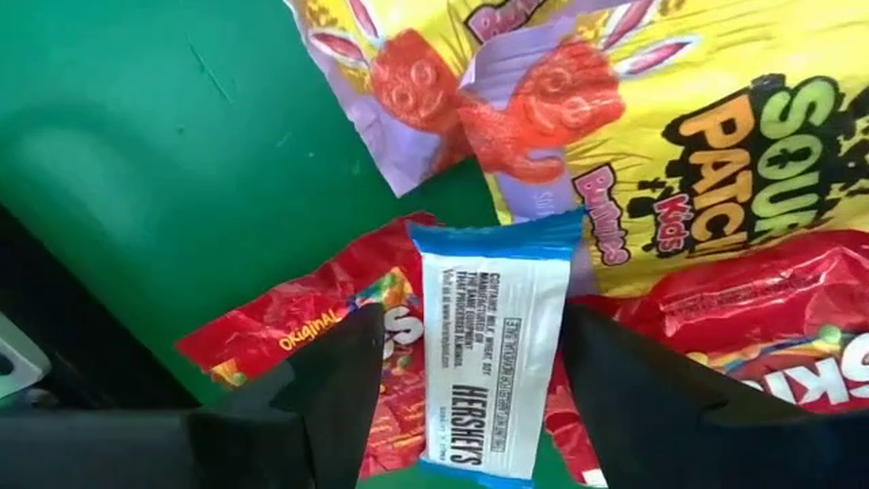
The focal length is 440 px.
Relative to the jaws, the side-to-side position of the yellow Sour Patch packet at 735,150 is 3.9 cm right.
